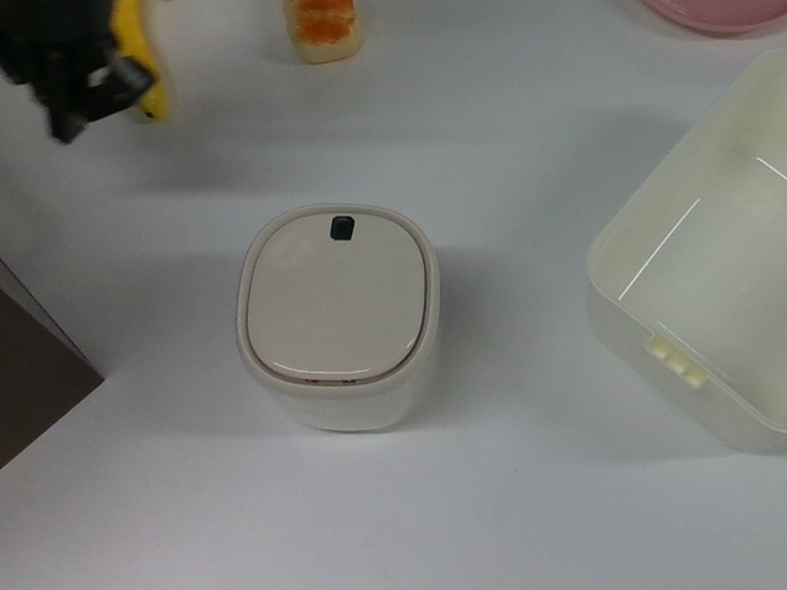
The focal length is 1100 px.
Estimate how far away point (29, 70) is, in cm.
69.3
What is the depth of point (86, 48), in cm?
66.0
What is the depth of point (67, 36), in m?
0.638
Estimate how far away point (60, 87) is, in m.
0.692
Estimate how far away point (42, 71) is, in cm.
69.9
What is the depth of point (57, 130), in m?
0.748
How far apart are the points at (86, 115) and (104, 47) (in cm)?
6.3
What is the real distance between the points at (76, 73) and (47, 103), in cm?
5.6
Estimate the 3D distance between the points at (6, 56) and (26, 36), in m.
0.085
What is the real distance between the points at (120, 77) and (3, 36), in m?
0.091
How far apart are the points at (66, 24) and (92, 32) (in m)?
0.020
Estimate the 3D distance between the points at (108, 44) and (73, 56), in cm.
2.2
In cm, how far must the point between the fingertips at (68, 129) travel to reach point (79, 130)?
1.9
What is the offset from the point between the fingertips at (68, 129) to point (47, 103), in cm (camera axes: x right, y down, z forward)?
0.0, -1.6, -3.4
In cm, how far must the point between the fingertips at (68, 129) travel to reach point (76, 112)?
3.8
